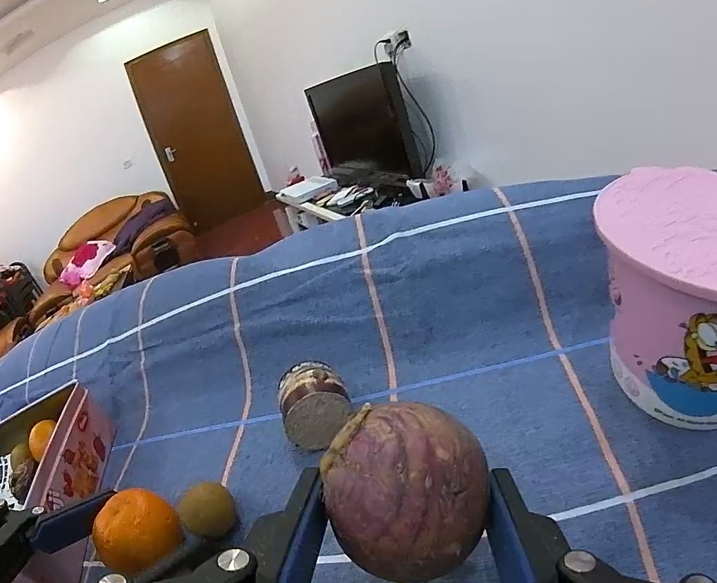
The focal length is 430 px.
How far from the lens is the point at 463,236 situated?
0.773ft

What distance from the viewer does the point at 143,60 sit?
3378 mm

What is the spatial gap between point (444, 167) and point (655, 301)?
1.379 meters

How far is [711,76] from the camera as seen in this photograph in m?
0.521

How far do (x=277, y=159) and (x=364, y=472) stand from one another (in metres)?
3.828

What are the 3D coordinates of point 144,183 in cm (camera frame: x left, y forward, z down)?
(210.7, 373.5, -114.0)

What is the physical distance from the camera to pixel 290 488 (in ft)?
0.583

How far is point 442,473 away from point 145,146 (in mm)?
4423

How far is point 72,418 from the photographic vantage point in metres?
0.226

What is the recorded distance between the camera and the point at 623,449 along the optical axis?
14.0 cm

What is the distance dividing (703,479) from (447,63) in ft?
4.596

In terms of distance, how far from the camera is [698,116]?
1.935ft

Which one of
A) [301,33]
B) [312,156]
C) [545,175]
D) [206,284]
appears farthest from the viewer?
[312,156]

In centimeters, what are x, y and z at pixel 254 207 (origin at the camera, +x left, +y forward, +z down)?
(110.0, 435.2, -90.7)

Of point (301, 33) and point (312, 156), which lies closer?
point (301, 33)

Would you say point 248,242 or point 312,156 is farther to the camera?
point 248,242

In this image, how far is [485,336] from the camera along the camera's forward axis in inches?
8.73

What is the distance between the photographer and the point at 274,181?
4063 millimetres

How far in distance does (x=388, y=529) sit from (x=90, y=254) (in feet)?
12.034

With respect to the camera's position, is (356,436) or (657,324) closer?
(356,436)

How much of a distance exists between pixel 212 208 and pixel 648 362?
14.413 ft

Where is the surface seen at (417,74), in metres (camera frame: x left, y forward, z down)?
(-0.189, 1.401, -0.804)

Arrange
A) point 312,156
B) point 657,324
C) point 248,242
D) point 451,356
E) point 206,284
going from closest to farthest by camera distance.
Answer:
point 657,324 → point 451,356 → point 206,284 → point 312,156 → point 248,242
